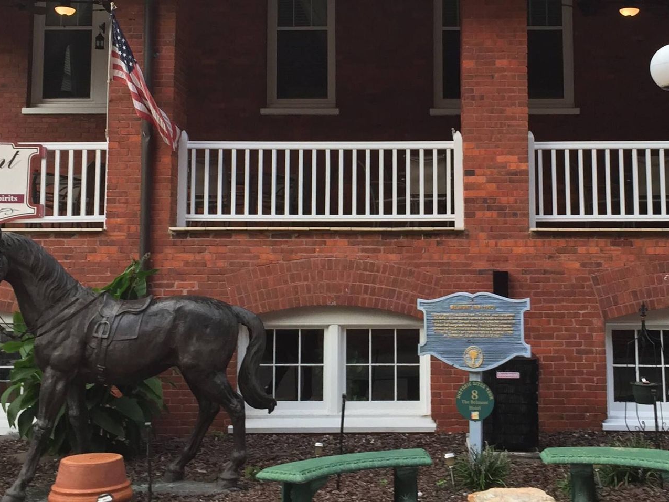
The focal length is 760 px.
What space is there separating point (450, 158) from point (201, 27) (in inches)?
168

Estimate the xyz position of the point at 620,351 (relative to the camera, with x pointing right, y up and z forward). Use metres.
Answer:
(3.21, -1.13, 8.58)

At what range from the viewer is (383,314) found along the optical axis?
8290 mm

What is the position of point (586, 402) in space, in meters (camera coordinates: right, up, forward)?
(2.68, -1.61, 8.14)

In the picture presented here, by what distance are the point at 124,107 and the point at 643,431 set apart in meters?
6.66

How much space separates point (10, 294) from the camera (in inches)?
319

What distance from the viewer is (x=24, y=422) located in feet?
22.3

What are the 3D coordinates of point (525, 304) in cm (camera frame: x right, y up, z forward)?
(163, -46, 652)

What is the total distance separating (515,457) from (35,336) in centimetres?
453

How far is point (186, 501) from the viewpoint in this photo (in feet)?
19.2

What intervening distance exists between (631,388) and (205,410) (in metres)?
4.93

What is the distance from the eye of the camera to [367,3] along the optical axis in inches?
431

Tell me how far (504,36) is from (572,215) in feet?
8.16

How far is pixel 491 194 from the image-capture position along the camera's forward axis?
8331mm

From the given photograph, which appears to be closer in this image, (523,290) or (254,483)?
(254,483)

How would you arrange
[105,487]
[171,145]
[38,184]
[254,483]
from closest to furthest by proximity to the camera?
[105,487] < [254,483] < [171,145] < [38,184]

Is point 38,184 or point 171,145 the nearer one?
point 171,145

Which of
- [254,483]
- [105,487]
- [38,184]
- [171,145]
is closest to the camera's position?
[105,487]

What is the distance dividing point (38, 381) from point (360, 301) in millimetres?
3333

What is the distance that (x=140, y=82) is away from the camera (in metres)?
7.35

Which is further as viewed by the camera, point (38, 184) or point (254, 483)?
point (38, 184)

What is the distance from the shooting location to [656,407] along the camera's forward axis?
24.1ft

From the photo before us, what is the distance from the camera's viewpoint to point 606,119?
11.0 meters
